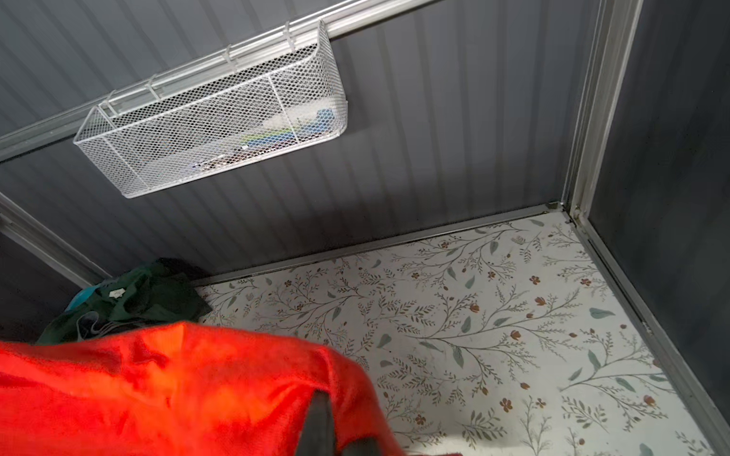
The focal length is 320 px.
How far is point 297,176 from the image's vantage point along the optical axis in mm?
650

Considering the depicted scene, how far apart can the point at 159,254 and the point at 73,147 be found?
0.315 metres

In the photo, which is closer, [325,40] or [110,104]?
[325,40]

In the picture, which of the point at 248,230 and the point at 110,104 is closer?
the point at 110,104

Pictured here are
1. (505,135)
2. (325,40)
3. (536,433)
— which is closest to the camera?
(325,40)

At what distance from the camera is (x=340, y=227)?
2.491 ft

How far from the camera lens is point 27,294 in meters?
0.695

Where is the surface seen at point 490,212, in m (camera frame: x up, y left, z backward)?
(0.033, -0.276, -0.747)

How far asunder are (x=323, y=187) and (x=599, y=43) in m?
0.498

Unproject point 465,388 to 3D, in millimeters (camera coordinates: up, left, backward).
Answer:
(-236, -155, -529)

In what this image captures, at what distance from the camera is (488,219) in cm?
73.0

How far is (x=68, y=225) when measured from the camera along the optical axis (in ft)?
2.358

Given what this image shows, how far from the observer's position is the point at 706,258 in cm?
43.4

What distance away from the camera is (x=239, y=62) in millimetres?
464

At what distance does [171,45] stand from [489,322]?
669 millimetres

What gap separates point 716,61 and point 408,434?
565 mm

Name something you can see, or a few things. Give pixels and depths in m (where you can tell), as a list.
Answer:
- shirt (96,423)
- teal basket (84,297)
- dark green t-shirt (146,294): 0.679 m

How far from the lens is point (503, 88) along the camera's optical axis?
21.33 inches
